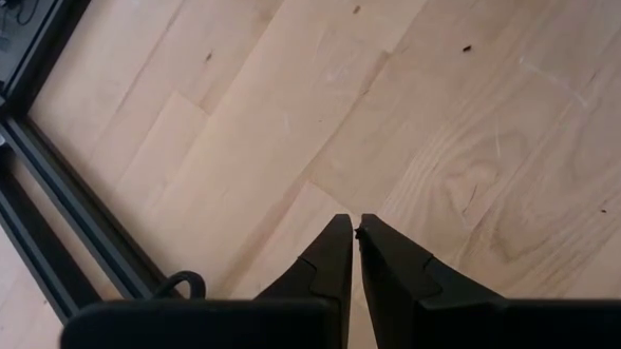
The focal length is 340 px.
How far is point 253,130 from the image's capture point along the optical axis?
0.236 meters

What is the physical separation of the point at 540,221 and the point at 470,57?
9.3 cm

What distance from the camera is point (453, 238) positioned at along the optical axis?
17.5 cm

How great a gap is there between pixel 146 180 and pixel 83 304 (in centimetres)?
9.8

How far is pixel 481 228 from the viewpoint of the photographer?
0.558 feet

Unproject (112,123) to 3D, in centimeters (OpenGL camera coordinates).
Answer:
(-17.1, 4.4, -29.8)

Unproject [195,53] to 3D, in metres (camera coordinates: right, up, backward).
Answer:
(-0.090, 0.096, -0.271)

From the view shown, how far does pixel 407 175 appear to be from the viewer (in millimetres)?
189

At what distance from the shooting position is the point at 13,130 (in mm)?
328

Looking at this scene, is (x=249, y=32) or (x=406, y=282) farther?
(x=249, y=32)

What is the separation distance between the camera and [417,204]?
0.606ft

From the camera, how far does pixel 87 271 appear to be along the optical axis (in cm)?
27.0

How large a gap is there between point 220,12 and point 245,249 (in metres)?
0.183

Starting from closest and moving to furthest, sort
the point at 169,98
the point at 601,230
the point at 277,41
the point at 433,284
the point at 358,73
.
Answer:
the point at 433,284 < the point at 601,230 < the point at 358,73 < the point at 277,41 < the point at 169,98

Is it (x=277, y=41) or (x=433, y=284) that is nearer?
(x=433, y=284)

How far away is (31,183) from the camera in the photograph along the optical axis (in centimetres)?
32.1

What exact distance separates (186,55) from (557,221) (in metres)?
0.272

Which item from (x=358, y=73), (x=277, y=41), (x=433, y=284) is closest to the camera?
(x=433, y=284)

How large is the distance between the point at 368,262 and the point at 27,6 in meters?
2.774

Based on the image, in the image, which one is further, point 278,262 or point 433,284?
point 278,262

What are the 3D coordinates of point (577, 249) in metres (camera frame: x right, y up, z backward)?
(0.123, -0.034, -0.153)

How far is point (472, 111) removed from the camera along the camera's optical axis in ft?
0.590
